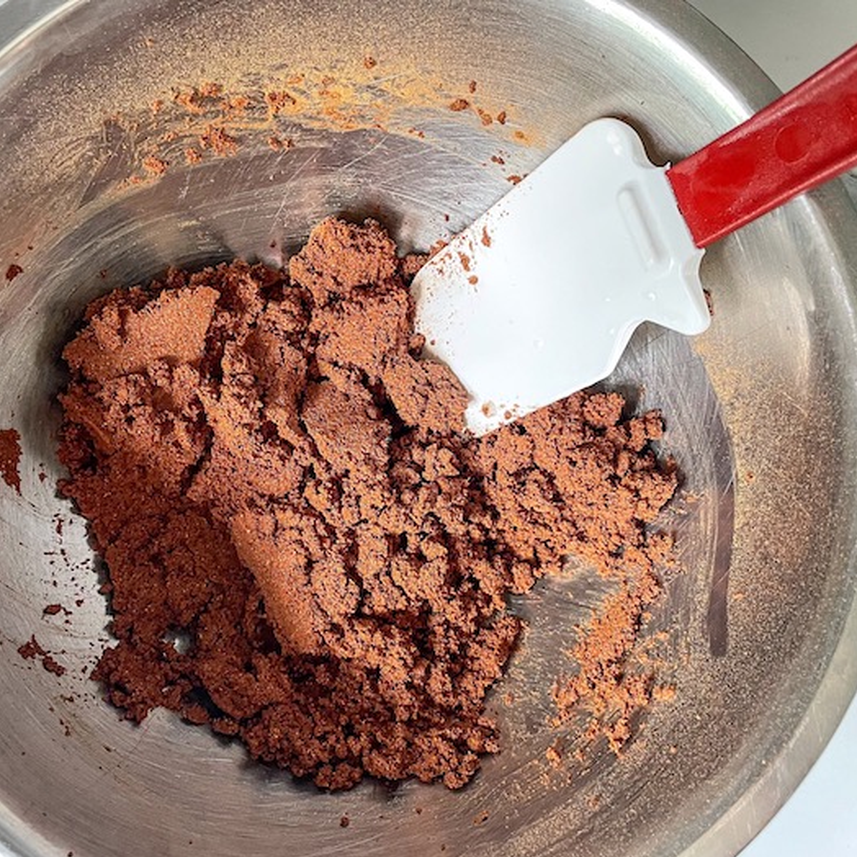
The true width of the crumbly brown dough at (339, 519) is 17.5 centimetres.
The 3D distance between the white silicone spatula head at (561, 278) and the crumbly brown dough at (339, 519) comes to 8.4 centimetres.
